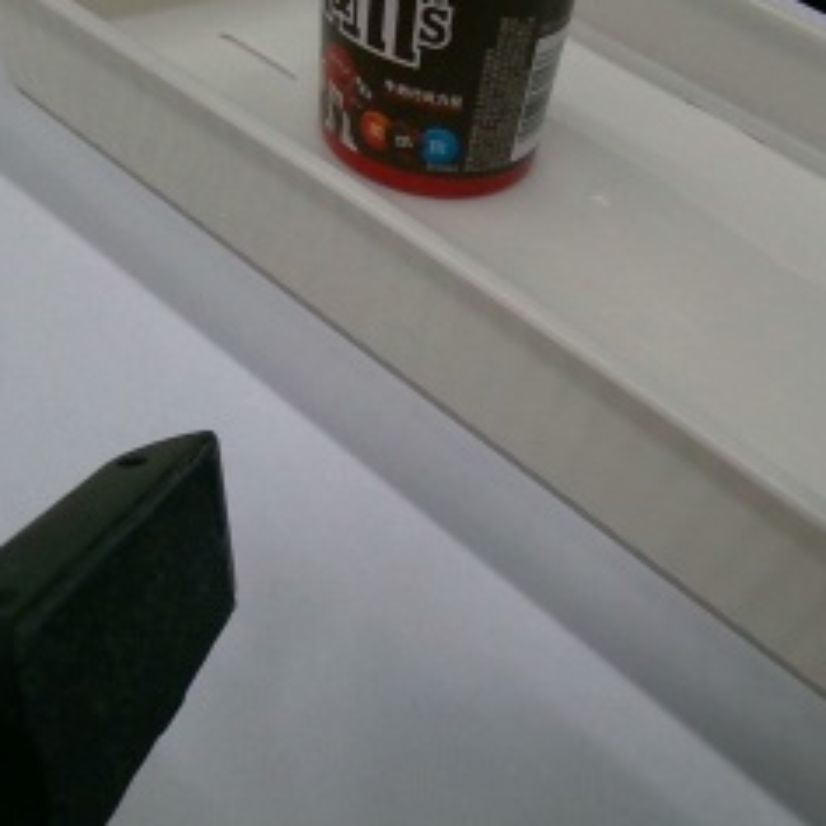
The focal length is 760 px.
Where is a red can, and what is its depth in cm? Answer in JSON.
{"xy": [442, 71], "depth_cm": 18.3}
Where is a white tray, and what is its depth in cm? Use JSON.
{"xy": [551, 407], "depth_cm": 14.1}
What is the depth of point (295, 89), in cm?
23.7
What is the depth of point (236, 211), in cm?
17.2
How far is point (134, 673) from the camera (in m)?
0.070
